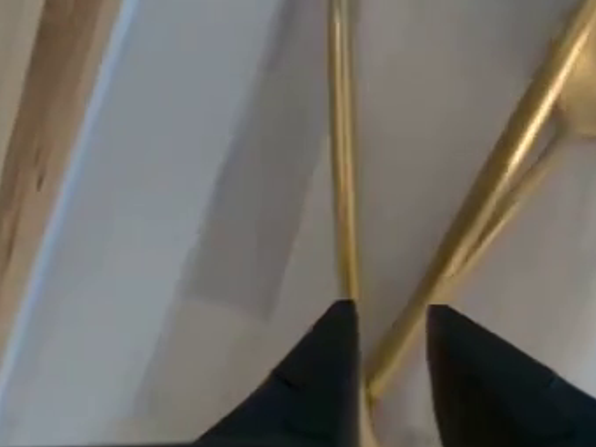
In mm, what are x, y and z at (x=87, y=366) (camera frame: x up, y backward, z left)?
(-43, -177, 63)

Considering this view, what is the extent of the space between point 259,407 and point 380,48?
0.12 m

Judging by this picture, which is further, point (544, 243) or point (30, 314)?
point (30, 314)

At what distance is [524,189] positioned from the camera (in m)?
0.15

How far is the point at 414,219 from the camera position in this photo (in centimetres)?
16.0

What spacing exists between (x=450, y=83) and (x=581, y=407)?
0.11 meters

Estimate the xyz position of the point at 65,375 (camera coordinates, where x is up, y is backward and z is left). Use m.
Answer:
(-0.046, -0.178, 0.069)

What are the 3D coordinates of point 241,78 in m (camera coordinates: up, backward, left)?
(0.041, -0.164, 0.015)

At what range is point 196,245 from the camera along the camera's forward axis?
170mm

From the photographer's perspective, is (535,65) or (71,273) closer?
(535,65)

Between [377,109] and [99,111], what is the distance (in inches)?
3.17

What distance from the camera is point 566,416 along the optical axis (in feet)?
0.20

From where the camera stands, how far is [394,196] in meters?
0.16

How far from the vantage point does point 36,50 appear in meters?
0.17

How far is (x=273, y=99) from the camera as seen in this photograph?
0.537ft

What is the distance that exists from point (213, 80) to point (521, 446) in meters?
0.13

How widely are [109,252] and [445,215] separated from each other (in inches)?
3.89

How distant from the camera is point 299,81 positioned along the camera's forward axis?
0.531ft

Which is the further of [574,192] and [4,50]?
[4,50]

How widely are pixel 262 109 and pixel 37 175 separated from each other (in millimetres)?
70

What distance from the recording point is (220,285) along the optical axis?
0.17 m
